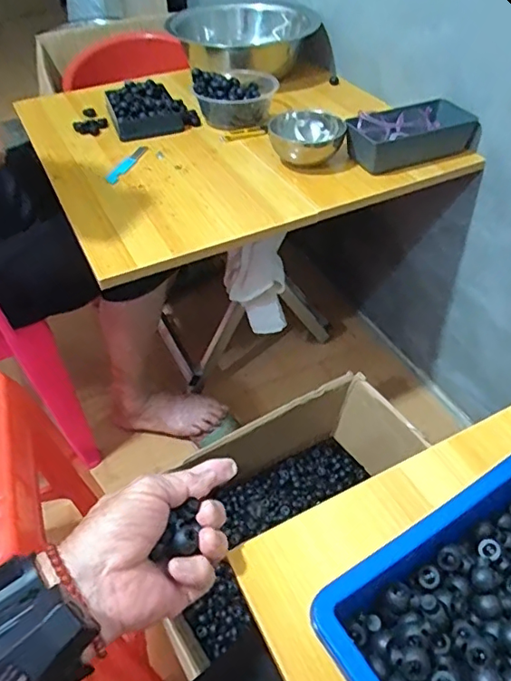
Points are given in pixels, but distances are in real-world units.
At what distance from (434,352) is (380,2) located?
0.642 metres

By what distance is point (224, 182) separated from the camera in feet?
2.505

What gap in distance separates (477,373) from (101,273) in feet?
2.413

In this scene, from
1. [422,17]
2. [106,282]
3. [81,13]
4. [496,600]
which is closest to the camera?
[496,600]

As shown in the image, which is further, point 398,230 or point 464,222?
point 398,230

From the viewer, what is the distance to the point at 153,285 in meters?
0.852

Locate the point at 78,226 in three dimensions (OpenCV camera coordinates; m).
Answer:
(-0.239, -0.154, 0.719)

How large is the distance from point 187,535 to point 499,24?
2.479ft

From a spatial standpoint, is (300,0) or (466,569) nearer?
(466,569)

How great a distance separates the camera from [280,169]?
2.641ft

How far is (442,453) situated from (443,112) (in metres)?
0.612

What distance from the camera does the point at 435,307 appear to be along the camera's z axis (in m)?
1.033

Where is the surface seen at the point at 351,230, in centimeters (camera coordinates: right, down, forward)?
(19.3, -22.2, 107.1)

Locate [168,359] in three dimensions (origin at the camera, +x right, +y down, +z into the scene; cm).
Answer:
(-16.0, 3.4, 97.9)

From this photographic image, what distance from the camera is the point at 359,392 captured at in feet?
2.887

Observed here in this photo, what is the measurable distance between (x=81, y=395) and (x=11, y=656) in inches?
36.24

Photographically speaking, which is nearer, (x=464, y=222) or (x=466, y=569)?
(x=466, y=569)

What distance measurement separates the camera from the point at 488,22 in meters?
0.725

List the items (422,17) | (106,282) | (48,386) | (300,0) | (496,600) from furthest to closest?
(300,0) > (48,386) > (422,17) > (106,282) > (496,600)

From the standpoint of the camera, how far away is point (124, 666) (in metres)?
0.668

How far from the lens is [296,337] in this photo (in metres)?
1.251

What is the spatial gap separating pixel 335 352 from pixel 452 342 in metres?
0.273

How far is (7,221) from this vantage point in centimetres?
106.0
